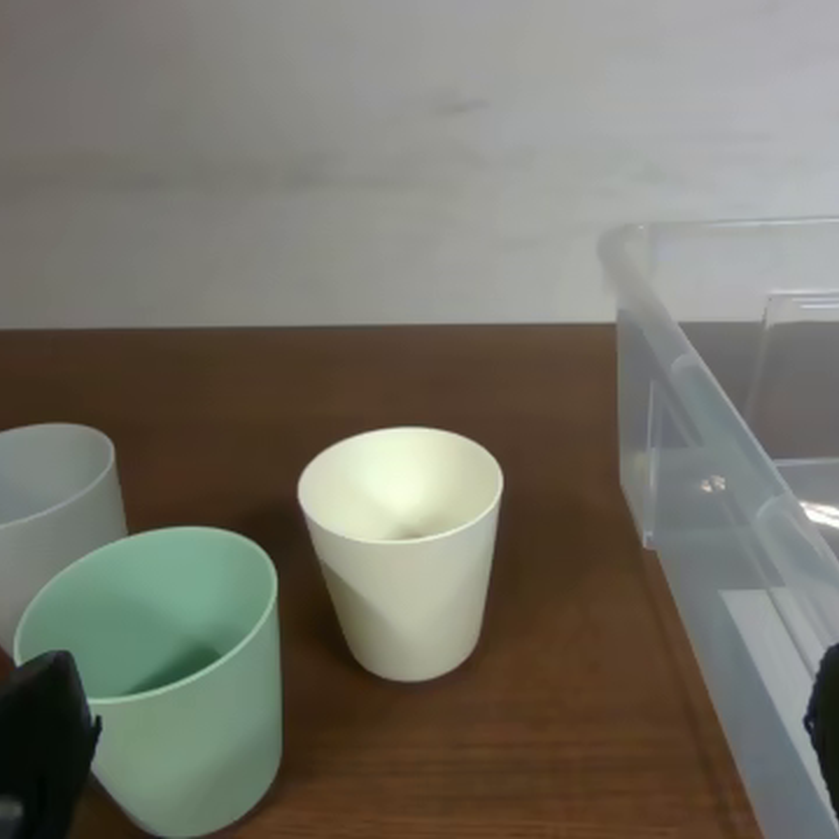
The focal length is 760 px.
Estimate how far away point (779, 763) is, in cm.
24.9
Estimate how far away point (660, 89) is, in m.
0.538
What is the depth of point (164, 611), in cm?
27.8
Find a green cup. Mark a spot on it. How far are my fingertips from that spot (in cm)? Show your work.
Where the fingertips would meet: at (452, 689), depth ≈ 9.5 cm
Green cup: at (159, 609), depth ≈ 27.7 cm
Forward = object depth − fingertip depth = 27.7 − 9.5 = 18.2 cm
Right of the fingertips ≈ -10.9 cm
Down from the fingertips ≈ 3.5 cm
Straight-line distance = √(forward² + right² + down²) = √(18.2² + (-10.9)² + 3.5²) = 21.5 cm
